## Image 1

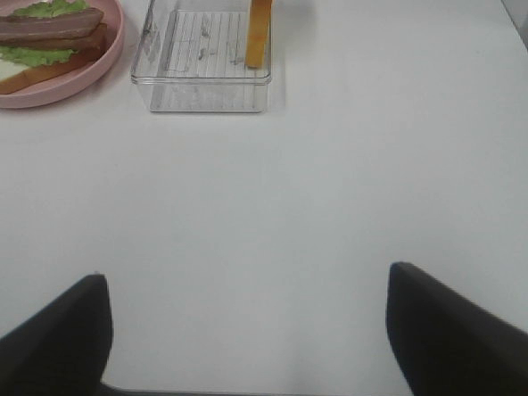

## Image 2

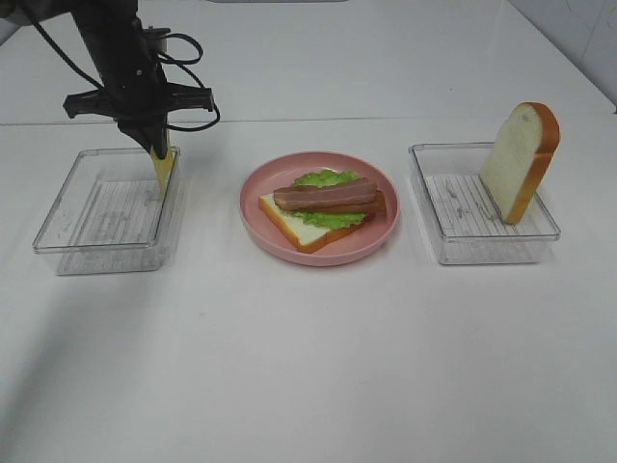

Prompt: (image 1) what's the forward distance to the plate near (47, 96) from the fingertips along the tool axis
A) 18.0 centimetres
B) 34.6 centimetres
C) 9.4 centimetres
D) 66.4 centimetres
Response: B)

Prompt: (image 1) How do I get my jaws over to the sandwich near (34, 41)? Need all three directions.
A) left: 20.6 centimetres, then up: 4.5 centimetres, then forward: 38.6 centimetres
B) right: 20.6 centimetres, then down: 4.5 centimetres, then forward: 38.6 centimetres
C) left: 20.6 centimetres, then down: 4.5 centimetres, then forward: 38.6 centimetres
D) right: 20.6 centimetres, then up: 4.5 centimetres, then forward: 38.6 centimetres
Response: A)

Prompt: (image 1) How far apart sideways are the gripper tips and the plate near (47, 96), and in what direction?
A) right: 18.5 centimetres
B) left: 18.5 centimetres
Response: B)

